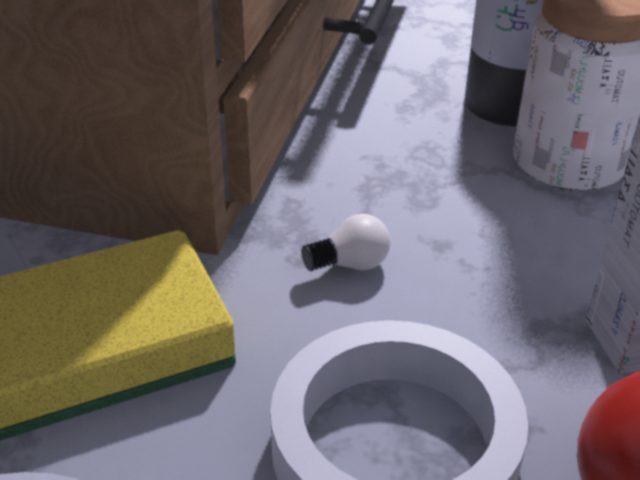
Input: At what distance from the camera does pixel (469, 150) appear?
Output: Roughly 21.9 inches.
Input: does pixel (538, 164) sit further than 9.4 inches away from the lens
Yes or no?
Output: Yes
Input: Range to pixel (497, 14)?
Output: Around 21.3 inches.
